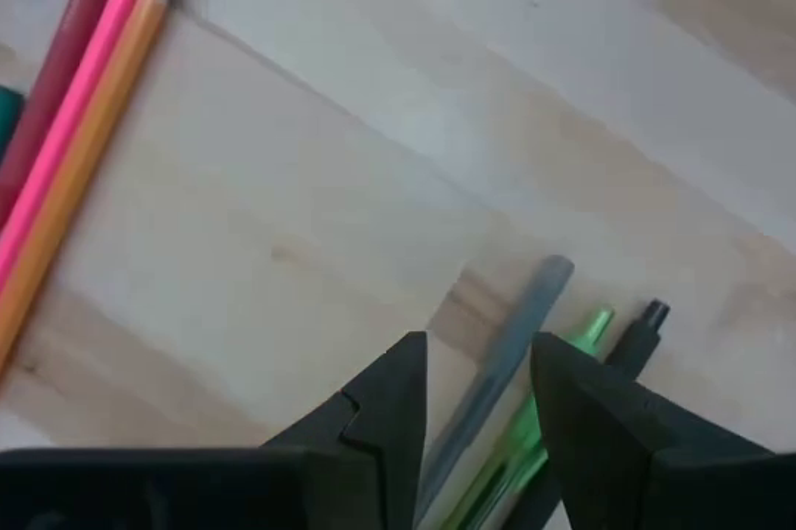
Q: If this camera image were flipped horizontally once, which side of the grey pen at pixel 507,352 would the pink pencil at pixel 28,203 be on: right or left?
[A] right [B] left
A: A
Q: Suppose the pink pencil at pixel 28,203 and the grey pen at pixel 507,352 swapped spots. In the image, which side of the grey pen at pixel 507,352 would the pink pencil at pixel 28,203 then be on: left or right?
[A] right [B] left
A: A
